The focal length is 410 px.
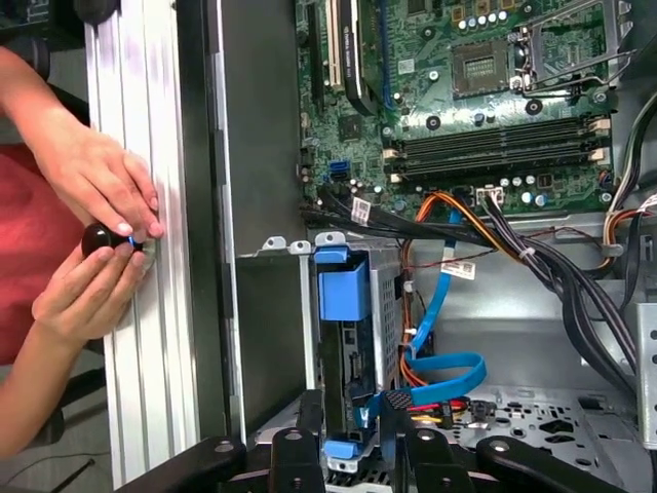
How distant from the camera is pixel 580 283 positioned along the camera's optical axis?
242mm

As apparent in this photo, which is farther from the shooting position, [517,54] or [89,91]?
[89,91]

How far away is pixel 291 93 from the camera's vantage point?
36.4 centimetres

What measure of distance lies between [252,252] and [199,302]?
0.05m

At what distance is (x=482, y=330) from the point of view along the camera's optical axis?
0.34m

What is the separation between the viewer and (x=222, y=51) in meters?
0.23

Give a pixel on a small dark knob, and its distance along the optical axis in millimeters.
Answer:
[99,238], 428 millimeters

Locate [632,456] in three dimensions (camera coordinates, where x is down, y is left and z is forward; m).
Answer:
(0.118, -0.176, 0.231)

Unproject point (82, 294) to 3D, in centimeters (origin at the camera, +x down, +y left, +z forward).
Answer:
(4.5, 25.4, 42.1)

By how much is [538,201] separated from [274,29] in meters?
0.25

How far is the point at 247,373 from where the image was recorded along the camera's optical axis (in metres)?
0.26

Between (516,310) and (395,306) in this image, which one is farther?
(516,310)

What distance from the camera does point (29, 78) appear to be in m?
0.45

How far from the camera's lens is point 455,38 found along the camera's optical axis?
0.33m

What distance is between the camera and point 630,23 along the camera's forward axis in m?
0.26

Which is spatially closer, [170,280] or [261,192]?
[261,192]

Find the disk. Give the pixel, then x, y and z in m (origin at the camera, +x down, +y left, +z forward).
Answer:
[354,359], at (0.060, -0.016, 0.224)

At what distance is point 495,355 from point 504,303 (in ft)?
0.15

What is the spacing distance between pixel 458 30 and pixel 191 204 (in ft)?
0.84
